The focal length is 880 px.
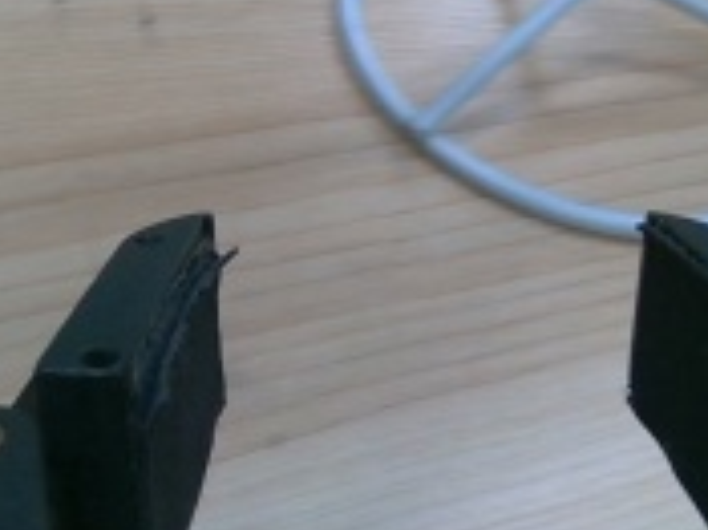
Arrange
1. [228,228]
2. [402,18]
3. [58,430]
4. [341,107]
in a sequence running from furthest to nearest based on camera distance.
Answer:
[402,18] > [341,107] > [228,228] > [58,430]

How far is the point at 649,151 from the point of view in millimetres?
221

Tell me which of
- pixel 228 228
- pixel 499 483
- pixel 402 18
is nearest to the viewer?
pixel 499 483

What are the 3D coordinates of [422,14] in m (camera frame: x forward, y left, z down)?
(0.238, -0.019, -0.069)

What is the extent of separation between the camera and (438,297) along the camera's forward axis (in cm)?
18.7

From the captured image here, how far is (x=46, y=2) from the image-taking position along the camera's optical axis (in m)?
0.219

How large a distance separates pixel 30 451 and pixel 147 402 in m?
0.011

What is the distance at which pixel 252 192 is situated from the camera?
0.195 meters

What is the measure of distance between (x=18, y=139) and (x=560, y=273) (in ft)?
0.407

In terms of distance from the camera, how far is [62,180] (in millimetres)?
189

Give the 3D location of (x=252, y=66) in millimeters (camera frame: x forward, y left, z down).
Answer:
(217, 25, -49)

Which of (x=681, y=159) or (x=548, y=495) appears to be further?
(x=681, y=159)

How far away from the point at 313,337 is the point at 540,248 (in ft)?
0.188

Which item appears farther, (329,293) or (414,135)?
(414,135)

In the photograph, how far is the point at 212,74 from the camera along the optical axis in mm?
213

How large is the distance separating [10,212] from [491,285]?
0.339 feet

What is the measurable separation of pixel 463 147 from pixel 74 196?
9.1cm

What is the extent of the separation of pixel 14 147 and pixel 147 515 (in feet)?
0.460

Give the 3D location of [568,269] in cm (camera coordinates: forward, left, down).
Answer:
(19.6, -4.7, 0.1)

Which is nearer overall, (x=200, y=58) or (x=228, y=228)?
(x=228, y=228)

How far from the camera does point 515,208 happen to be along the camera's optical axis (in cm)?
20.3

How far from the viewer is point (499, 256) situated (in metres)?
0.195

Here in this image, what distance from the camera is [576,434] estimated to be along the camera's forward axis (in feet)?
0.569
